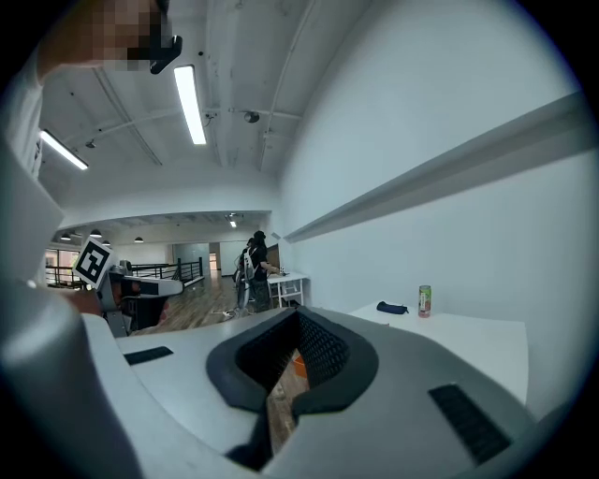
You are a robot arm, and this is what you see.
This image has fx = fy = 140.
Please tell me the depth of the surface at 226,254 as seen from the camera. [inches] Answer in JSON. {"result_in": 167.0}
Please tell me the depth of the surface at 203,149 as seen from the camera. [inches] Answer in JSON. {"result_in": 91.2}
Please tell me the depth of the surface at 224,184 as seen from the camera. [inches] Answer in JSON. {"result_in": 111.2}
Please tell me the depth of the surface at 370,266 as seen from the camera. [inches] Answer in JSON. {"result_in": 42.8}
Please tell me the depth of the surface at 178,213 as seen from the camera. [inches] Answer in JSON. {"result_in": 96.0}
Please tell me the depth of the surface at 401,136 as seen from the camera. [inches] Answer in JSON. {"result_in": 22.7}
